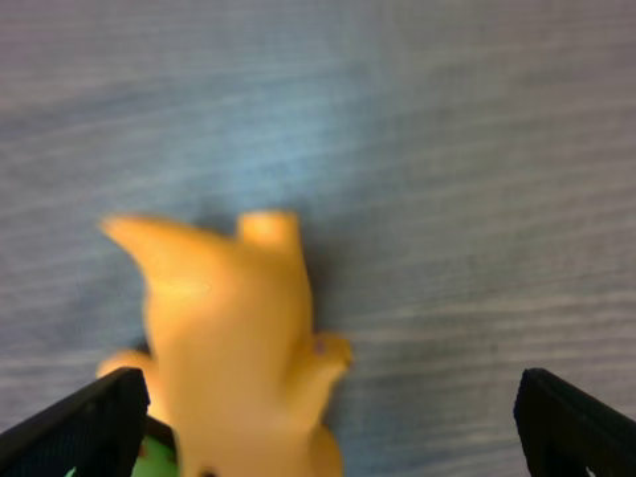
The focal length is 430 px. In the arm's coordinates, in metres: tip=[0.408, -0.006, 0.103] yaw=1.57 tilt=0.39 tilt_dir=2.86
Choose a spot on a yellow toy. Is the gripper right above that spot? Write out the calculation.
Yellow toy: at (241, 371)
Where the gripper would land: (307, 327)
Error right in the picture ≈ -0.022 m
Error up in the picture ≈ -0.011 m
Picture right, in the arm's axes = (cos(yaw), sin(yaw)) = (cos(1.57), sin(1.57)) = (0.001, 1.000)
Picture up, in the arm's axes = (-sin(yaw), cos(yaw)) = (-1.000, 0.001)
Move = error right × picture right + error up × picture up = -0.022 × (0.001, 1.000) + (-0.011) × (-1.000, 0.001) = (0.011, -0.022) m
Goal = tip + move = (0.408, -0.006) + (0.011, -0.022) = (0.419, -0.028) m
Distance to move = √(0.011² + (-0.022)²) = 0.025 m
Lined up (within 0.02 m)? 0.025 ≥ 0.02, so no
